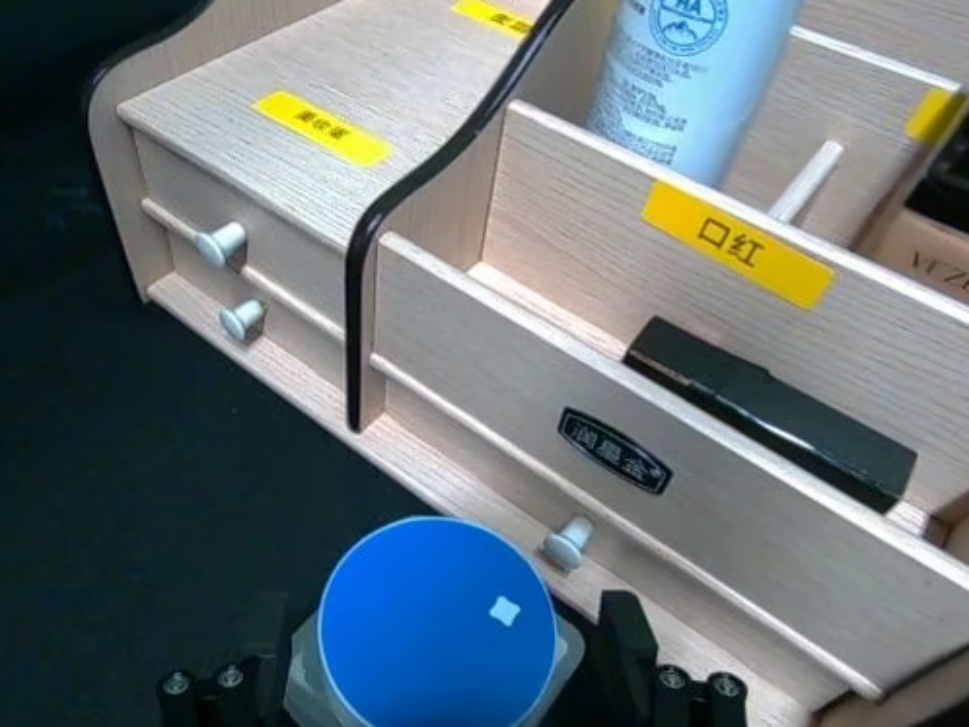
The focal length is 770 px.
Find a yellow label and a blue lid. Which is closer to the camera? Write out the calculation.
Yellow label: pixel (689, 218), depth ≈ 20.0 cm
Blue lid: pixel (438, 626), depth ≈ 16.9 cm
Comparison: 16.9 < 20.0
Answer: blue lid
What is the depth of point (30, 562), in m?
0.23
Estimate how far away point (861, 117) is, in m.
0.21
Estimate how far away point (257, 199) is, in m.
0.22
